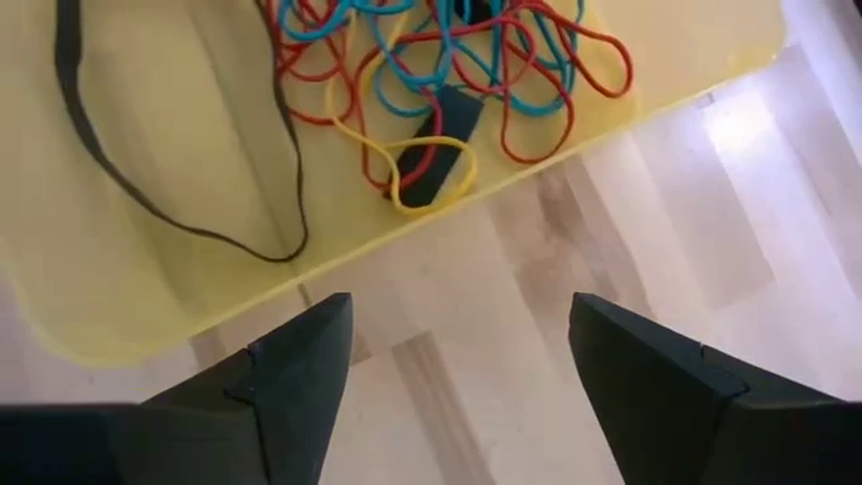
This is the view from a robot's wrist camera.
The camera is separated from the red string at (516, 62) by 207 mm.
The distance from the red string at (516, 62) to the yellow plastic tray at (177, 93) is 149 mm.
